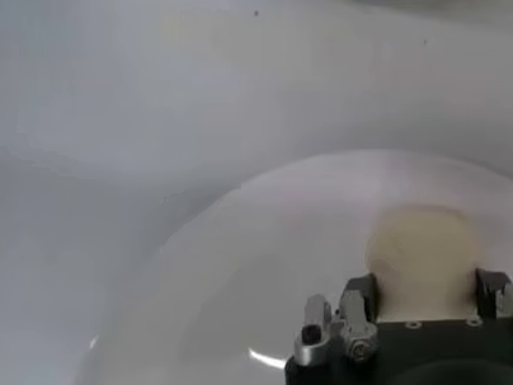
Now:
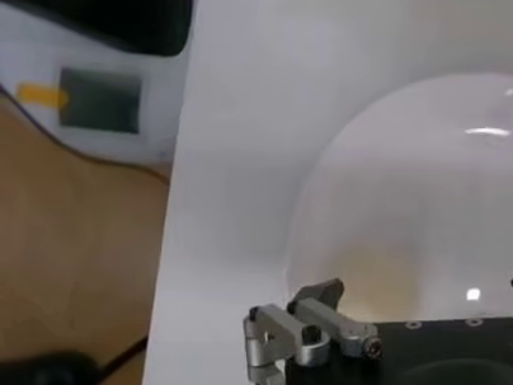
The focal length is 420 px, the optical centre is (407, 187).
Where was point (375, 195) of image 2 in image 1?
[237, 318]
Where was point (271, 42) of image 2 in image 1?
[94, 81]
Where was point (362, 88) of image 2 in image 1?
[231, 152]
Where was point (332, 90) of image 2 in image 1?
[183, 155]
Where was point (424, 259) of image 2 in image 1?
out of view
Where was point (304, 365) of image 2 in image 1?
on the gripper
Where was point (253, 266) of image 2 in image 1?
out of view
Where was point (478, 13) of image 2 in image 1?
[406, 52]
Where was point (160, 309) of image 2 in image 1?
out of view
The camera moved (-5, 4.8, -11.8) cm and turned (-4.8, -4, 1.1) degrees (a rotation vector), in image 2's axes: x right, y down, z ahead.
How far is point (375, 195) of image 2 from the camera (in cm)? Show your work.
Same point in image 1: (237, 318)
Lens distortion: small
Without the rotation = (237, 318) rotated by (4.8, 4, -1.1) degrees = (276, 280)
Shift in x = 276 - 375 = -99 px
Pixels from centre = 276 - 407 = -131 px
Depth = (focal length * move right - pixels from centre * move ahead) / shift = (420 * (-5) - (-131) * (-11.8)) / (-99) = (-2100 - 1545.8) / (-99) = -3645.8 / (-99) = 36.8 cm
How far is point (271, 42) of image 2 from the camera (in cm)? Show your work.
Same point in image 1: (94, 81)
Lens distortion: small
Without the rotation = (94, 81) rotated by (4.8, 4, -1.1) degrees = (129, 54)
Shift in x = 129 - 271 = -142 px
Pixels from centre = 129 - 407 = -278 px
Depth = (focal length * move right - pixels from centre * move ahead) / shift = (420 * (-5) - (-278) * (-11.8)) / (-142) = (-2100 - 3280.4) / (-142) = -5380.4 / (-142) = 37.9 cm
